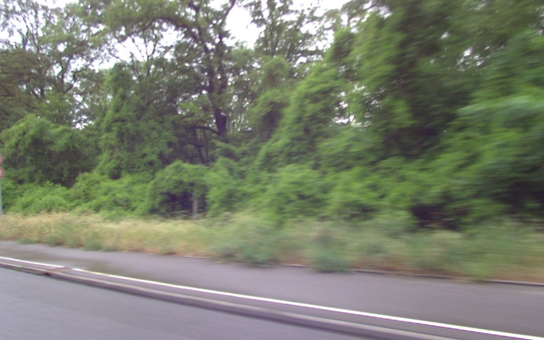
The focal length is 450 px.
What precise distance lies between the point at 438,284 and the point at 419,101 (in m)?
6.99

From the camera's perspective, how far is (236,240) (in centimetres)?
961

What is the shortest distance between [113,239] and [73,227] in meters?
3.72

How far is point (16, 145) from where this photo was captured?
2784 cm

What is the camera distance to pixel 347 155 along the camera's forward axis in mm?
14156

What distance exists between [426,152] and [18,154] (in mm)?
27032

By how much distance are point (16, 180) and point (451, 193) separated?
26.7 meters

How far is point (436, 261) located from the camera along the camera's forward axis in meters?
7.61

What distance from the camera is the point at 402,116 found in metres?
12.6

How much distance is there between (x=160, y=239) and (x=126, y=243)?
1.06 m

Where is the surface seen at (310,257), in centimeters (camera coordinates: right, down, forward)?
(74, 166, 880)

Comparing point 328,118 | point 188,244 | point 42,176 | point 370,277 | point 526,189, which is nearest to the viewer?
point 370,277

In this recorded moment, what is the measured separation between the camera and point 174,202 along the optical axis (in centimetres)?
1989

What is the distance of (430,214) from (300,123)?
8.65 m

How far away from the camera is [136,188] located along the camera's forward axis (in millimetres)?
23825

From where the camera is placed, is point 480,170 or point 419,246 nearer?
point 419,246

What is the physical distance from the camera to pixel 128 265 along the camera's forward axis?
1019 centimetres

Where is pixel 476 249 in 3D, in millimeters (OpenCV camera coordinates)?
(3436, 1322, 7943)

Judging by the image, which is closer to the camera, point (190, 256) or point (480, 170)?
point (480, 170)

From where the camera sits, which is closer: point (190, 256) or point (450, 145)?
point (190, 256)

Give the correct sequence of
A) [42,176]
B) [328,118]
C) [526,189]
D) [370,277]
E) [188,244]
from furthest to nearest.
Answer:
1. [42,176]
2. [328,118]
3. [188,244]
4. [526,189]
5. [370,277]

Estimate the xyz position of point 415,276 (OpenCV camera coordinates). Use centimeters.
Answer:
(237, 173, 765)

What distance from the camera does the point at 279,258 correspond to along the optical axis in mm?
9357
